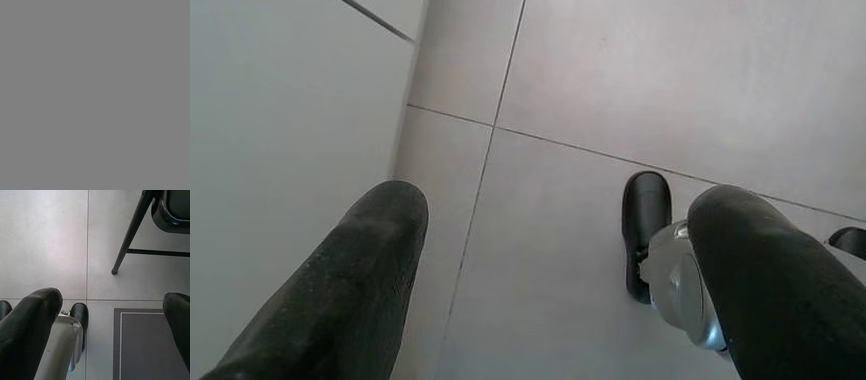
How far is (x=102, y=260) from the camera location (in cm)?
62.5

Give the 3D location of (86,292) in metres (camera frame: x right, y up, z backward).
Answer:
(-0.034, -0.030, -0.627)

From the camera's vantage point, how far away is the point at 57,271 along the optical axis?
24.64 inches

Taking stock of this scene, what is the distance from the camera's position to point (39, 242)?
627 millimetres

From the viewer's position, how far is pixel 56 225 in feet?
2.055

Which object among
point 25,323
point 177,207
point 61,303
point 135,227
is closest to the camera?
point 25,323

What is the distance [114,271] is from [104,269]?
0.157 feet

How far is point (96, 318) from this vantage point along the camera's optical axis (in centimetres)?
62.7

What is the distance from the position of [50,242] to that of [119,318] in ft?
1.302

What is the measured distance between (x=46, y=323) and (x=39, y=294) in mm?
15

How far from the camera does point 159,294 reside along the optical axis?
62.7 centimetres

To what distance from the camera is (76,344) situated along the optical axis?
317 mm

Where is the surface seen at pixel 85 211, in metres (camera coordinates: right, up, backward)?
(-0.036, 0.288, -0.625)

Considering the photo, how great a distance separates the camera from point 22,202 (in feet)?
2.057

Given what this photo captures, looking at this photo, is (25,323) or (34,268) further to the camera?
(34,268)

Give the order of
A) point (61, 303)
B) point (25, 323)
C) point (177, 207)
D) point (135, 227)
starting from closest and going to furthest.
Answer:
point (25, 323)
point (61, 303)
point (177, 207)
point (135, 227)

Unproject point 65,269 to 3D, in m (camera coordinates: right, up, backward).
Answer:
(-0.116, 0.062, -0.626)

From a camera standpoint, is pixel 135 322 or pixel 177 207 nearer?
pixel 177 207

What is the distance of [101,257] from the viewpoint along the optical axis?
2.049ft

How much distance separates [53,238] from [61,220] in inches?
3.07

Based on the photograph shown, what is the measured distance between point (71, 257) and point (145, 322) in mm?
384

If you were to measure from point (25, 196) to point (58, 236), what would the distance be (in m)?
0.204
